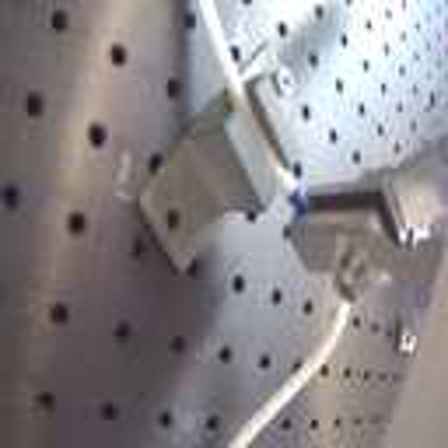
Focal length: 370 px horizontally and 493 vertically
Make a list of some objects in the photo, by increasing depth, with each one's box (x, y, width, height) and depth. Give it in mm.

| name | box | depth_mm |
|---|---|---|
| perforated metal panel | [0, 0, 448, 448] | 126 |
| gray metal bracket | [136, 46, 162, 224] | 139 |
| metal screw | [276, 66, 18, 28] | 169 |

